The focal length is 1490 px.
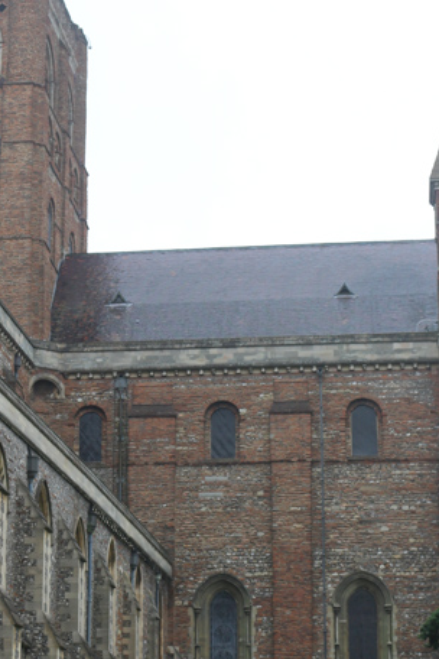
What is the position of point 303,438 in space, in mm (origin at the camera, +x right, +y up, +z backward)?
(2800, -3619, -49669)

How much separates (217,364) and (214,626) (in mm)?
8749

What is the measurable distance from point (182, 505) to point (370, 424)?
22.5 feet

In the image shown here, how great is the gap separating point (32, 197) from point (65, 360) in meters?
6.12

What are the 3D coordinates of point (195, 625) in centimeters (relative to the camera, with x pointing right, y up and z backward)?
(-77, -952, -4820)

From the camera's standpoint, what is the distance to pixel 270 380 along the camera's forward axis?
5081 centimetres

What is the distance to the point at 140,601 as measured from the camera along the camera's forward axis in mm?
43013

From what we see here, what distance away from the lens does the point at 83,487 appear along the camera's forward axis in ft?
118

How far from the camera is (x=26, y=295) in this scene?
2057 inches

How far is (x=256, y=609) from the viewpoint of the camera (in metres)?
48.3

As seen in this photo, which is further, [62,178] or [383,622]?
[62,178]

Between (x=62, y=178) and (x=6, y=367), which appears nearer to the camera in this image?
(x=6, y=367)

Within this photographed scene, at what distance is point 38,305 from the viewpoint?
52.5m

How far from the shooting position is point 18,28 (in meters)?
54.3

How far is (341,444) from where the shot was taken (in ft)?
163

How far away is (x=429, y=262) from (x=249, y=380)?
9465 millimetres

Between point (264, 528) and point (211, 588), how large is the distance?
264cm

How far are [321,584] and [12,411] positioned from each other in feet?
68.9

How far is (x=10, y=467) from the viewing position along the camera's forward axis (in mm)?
29581

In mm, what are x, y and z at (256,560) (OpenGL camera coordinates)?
(1200, -7530, -48900)
